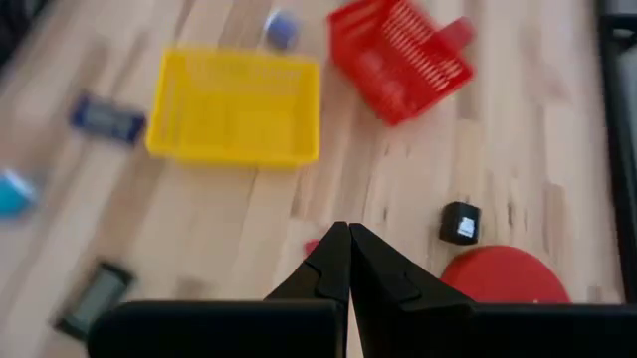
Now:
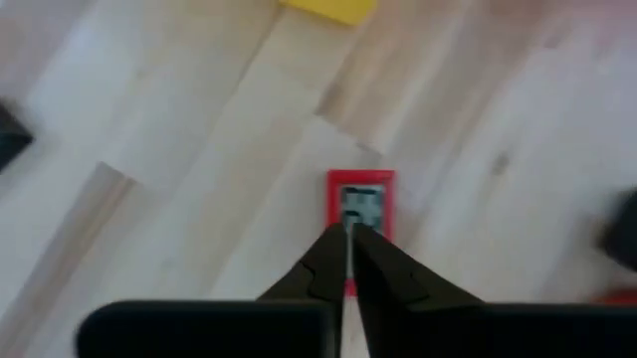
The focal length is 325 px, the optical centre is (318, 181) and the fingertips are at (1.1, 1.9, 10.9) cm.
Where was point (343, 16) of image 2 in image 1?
[291, 159]
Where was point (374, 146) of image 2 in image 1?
[323, 223]
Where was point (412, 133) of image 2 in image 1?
[339, 211]
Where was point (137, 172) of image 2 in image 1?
[203, 274]
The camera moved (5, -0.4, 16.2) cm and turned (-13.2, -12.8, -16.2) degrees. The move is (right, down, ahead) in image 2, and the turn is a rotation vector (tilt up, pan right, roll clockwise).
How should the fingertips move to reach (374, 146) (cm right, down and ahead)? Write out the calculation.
In image 1: (323, 223)
Lens distortion: small, but the point shifts too little to triangulate reliably
Depth by eye ~ 18.1 cm
Right of the camera = (x - centre x) * depth / focal length = (374 - 318) * 18.1 / 325 = 3.1 cm
Down from the camera = (y - centre y) * depth / focal length = (146 - 181) * 18.1 / 325 = -1.9 cm
From the fingertips = (right, down, depth) - fingertips = (3.1, -1.9, 18.1) - (1.1, 1.9, 10.9) = (2.0, -3.8, 7.2) cm
Between the fingers? no
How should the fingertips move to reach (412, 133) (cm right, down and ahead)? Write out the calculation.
In image 1: (339, 211)
Lens distortion: small
Corrected for the turn = (339, 211) rotated by (13.2, 12.8, 16.2) degrees = (415, 152)
Disparity in y = 152 - 133 = 19 px
Pixels from centre = 152 - 181 = -29 px
Depth = (focal length * move down - pixels from centre * move ahead) / disparity = (325 * (-0.4) - (-29) * 16.2) / 19 = (-130 - (-469.8)) / 19 = 339.8 / 19 = 17.9 cm
Right of the camera = (x - centre x) * depth / focal length = (412 - 318) * 17.9 / 325 = 5.2 cm
Down from the camera = (y - centre y) * depth / focal length = (133 - 181) * 17.9 / 325 = -2.6 cm
From the fingertips = (right, down, depth) - fingertips = (5.2, -2.6, 17.9) - (1.1, 1.9, 10.9) = (4.1, -4.5, 7.0) cm
Between the fingers? no
